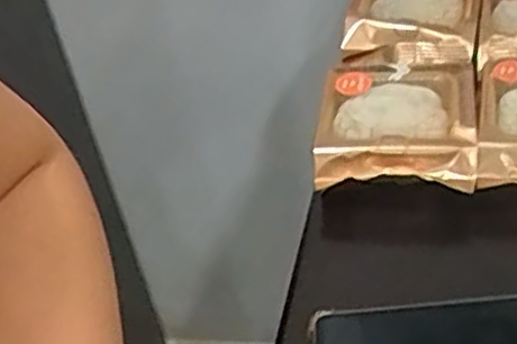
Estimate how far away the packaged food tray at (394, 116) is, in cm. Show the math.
Edge pixels: (318, 119), (476, 119)
True size ≈ 10.4 cm
Size in pixels = 476 - 318 = 158 px
Focal length ≈ 770 px
Distance from the camera = focal length · true size / size in pixels = 770 · 10.4 / 158 = 50.7 cm
